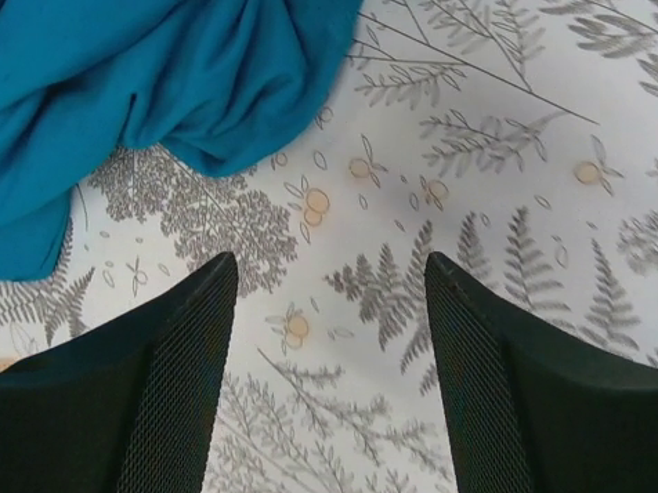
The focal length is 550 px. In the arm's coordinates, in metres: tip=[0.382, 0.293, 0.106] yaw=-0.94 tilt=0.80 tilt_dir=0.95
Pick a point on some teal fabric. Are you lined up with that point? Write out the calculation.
Teal fabric: at (68, 28)
Where the gripper would land if lowered vertically: (393, 216)
Error right in the picture ~ -0.109 m
Error up in the picture ~ 0.072 m
Picture right, in the arm's axes = (cos(yaw), sin(yaw)) = (cos(-0.94), sin(-0.94)) = (0.590, -0.808)
Picture up, in the arm's axes = (-sin(yaw), cos(yaw)) = (0.808, 0.590)
Move = error right * picture right + error up * picture up = -0.109 * (0.590, -0.808) + 0.072 * (0.808, 0.590) = (-0.006, 0.131) m
Target = tip + move = (0.382, 0.293) + (-0.006, 0.131) = (0.376, 0.424) m
Distance to move = sqrt((-0.006)**2 + 0.131**2) = 0.131 m
Lined up (within 0.02 m)? 0.131 >= 0.02, so no
